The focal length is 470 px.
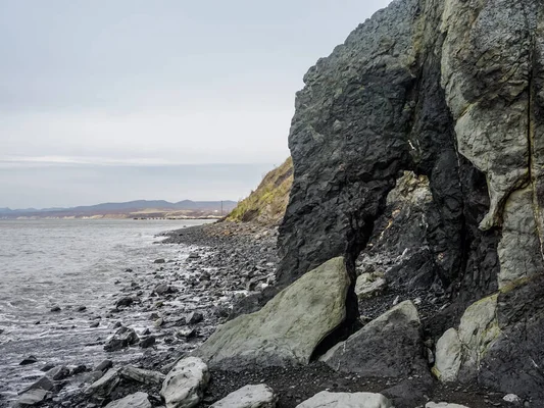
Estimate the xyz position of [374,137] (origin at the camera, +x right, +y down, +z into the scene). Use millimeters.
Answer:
(2203, -1443, 10071)

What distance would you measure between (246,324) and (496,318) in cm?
461

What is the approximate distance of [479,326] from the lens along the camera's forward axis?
724 centimetres

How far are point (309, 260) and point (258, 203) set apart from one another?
6012 cm

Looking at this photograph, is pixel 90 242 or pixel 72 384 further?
pixel 90 242

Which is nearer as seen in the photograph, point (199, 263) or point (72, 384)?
point (72, 384)

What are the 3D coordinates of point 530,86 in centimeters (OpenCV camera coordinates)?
(380, -174, 687)

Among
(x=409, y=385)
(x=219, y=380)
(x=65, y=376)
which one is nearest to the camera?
(x=409, y=385)

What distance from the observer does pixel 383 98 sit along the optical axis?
1004 cm

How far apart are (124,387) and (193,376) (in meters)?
1.49

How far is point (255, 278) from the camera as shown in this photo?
20159mm

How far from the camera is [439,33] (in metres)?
8.72

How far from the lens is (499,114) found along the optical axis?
7.16 m

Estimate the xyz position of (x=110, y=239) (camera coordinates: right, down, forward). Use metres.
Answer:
(-24.46, 5.34, 70.96)

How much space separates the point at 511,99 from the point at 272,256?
74.2 ft

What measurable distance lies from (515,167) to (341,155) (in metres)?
3.94

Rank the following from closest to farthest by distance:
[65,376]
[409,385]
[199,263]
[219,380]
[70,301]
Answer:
[409,385] < [219,380] < [65,376] < [70,301] < [199,263]

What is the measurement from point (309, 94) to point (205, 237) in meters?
49.9

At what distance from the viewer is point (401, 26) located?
33.1ft

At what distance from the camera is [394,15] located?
10.3 m

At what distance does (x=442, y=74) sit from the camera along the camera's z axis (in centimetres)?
841

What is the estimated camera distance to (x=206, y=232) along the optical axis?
6853 centimetres
